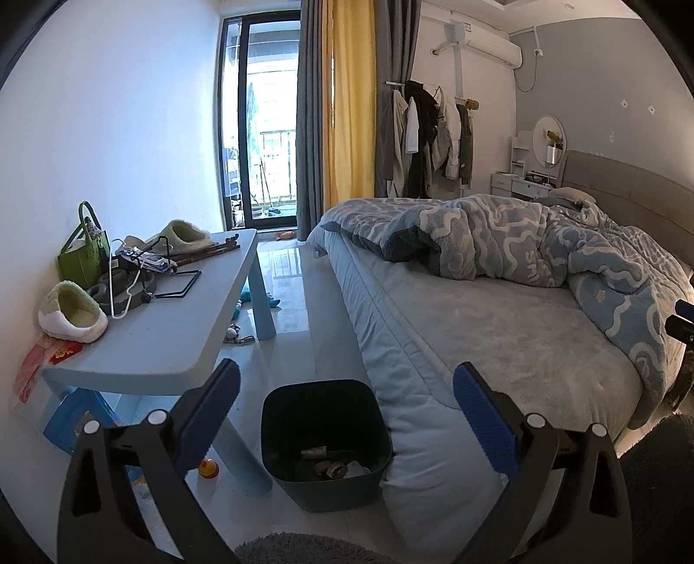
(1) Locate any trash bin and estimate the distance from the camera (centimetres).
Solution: (325, 443), 62.3 cm
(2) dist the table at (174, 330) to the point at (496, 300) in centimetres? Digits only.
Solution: 62.6
